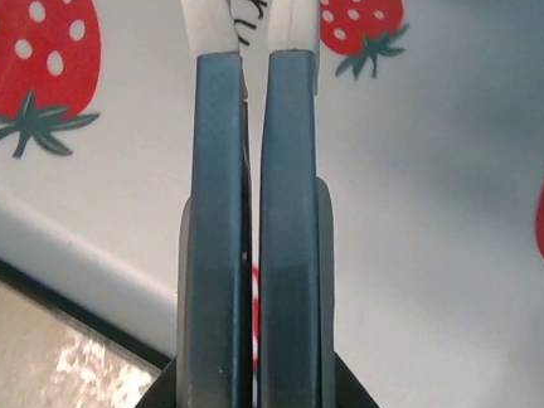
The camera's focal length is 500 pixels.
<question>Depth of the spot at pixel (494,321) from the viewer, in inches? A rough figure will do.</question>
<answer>Close to 7 inches.</answer>
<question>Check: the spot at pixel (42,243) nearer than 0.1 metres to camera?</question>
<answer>Nope.</answer>
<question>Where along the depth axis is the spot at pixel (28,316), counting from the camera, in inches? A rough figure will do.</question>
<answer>It's 8 inches away.</answer>
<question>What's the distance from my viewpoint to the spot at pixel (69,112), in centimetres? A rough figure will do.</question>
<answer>Looks like 20 centimetres.</answer>
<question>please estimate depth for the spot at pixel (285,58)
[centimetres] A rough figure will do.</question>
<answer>Close to 8 centimetres.</answer>
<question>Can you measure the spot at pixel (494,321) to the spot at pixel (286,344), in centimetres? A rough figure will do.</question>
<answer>That's roughly 13 centimetres.</answer>
